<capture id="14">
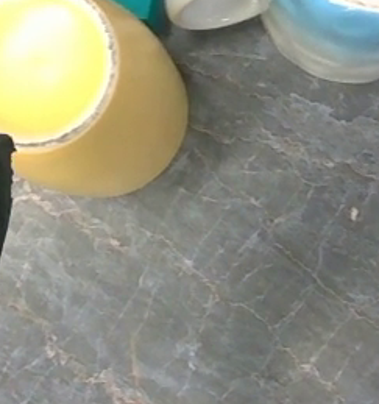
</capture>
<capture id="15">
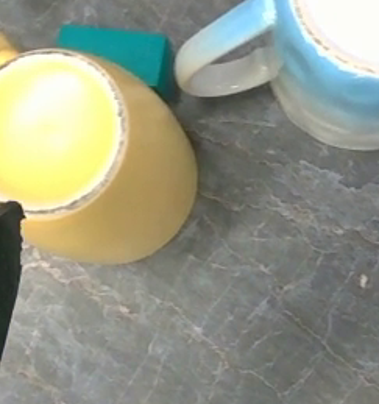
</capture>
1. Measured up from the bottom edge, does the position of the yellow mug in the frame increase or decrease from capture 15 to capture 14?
Increase
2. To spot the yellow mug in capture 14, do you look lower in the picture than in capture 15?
No
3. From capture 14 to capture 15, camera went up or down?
Up
